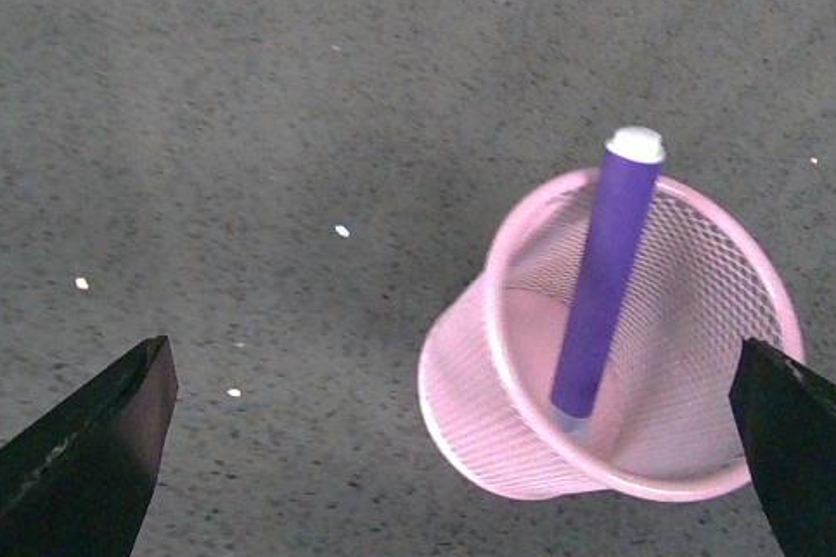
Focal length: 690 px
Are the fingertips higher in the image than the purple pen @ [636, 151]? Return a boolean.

False.

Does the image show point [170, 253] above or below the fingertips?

Point [170, 253] appears above the fingertips in the image.

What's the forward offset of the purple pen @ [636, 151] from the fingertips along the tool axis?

Depth-wise, along the approach, the purple pen lies in front of the fingers by 80 mm.

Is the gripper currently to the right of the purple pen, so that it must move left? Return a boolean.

false

